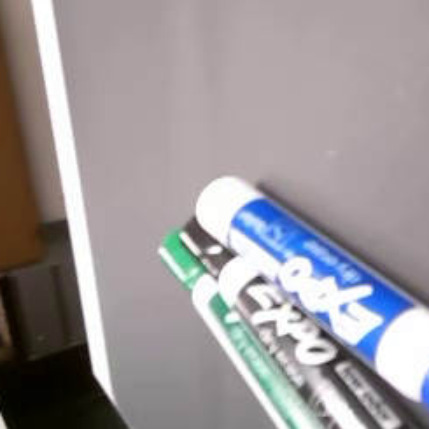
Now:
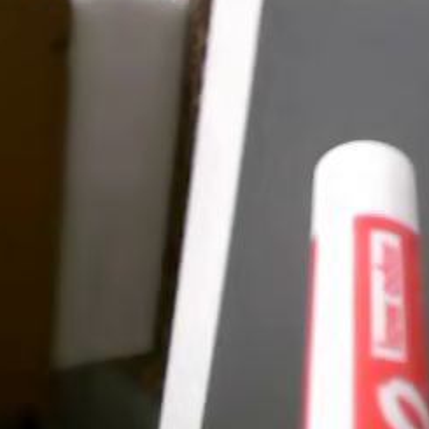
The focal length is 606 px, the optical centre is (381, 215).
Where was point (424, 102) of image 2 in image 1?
out of view
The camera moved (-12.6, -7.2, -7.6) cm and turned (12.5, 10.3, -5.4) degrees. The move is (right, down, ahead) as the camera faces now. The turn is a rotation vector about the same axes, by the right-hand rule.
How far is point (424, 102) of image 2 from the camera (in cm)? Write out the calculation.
Same point in image 1: out of view, so can't triangulate
Depth by eye ~ 27.3 cm
